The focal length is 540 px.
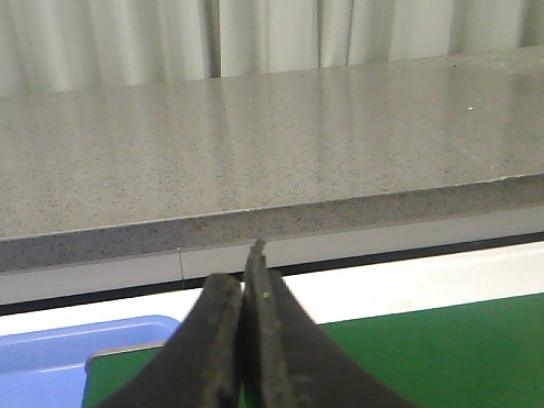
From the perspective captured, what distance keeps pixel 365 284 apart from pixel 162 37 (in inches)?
30.16

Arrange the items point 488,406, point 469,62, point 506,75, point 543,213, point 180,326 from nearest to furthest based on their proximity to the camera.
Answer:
1. point 180,326
2. point 488,406
3. point 543,213
4. point 506,75
5. point 469,62

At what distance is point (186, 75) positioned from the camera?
1175mm

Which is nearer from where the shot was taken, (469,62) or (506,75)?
(506,75)

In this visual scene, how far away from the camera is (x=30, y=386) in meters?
0.496

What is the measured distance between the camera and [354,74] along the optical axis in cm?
113.5

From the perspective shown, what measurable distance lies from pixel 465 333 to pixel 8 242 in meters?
0.449

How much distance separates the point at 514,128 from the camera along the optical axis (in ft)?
2.543

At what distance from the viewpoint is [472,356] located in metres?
0.418

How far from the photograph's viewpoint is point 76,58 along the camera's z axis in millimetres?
1117

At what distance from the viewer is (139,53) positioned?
1124 mm

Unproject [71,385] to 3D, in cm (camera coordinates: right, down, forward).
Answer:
(-18.4, 16.6, 49.6)

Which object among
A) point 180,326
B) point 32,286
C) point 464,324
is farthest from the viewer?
point 32,286

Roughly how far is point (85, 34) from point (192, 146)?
1.644ft

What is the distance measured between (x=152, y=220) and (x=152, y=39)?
677 millimetres

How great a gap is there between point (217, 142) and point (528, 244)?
17.04 inches

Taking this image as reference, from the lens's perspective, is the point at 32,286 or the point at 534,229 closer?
the point at 32,286

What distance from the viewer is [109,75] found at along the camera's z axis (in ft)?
3.788

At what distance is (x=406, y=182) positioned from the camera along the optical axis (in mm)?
636

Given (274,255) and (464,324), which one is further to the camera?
(274,255)

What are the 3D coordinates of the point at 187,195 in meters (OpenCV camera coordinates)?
(-0.101, -0.010, 0.637)

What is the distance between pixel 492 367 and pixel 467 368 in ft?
0.058

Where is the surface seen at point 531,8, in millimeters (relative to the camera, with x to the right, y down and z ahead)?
(587, -444, 1250)
